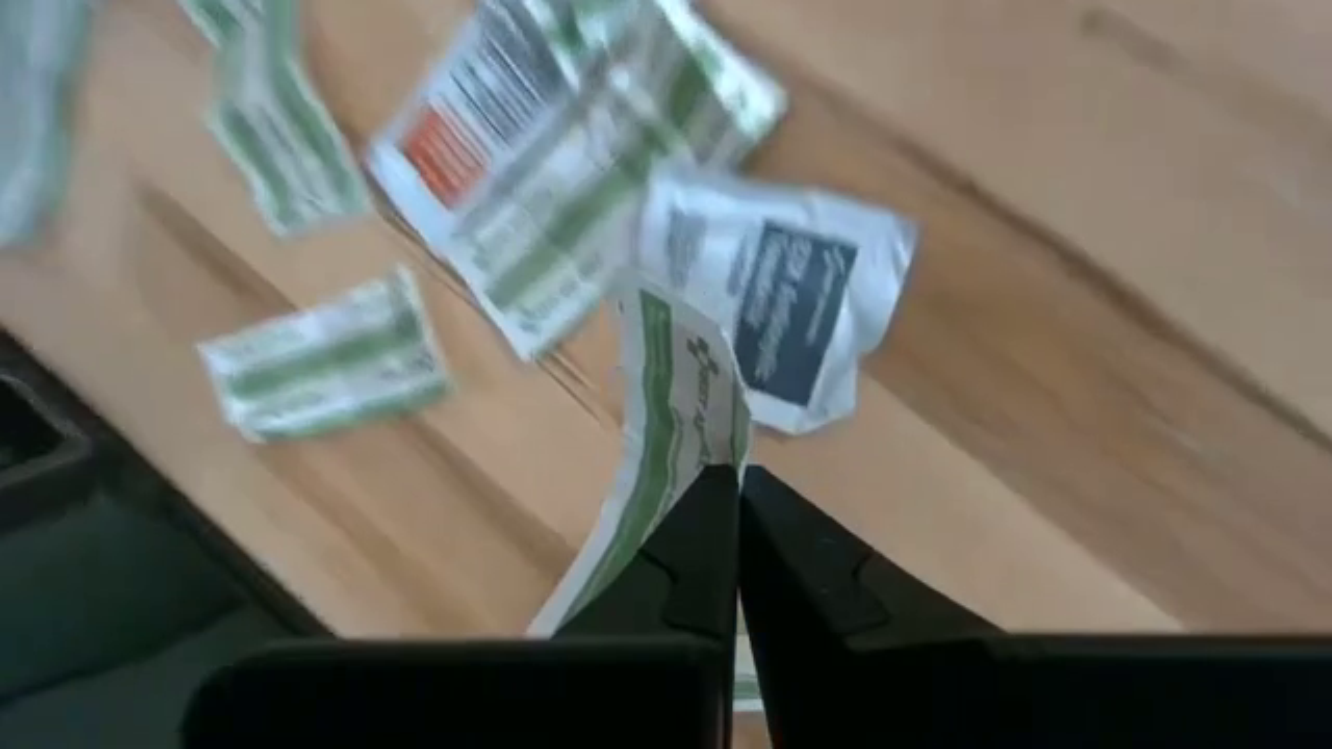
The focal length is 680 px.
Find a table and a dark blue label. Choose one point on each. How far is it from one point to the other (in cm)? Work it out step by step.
Table: pixel (1083, 273), depth ≈ 12.1 cm
Dark blue label: pixel (802, 296), depth ≈ 13.9 cm
Gap in the image plane ≈ 4.8 cm
Depth gap = 13.9 - 12.1 = 1.8 cm
Distance = √(gap in the image plane² + depth gap²) = √(4.8² + 1.8²) = 5.1 cm
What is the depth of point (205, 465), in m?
0.221
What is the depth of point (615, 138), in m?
0.143
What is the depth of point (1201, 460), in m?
0.123
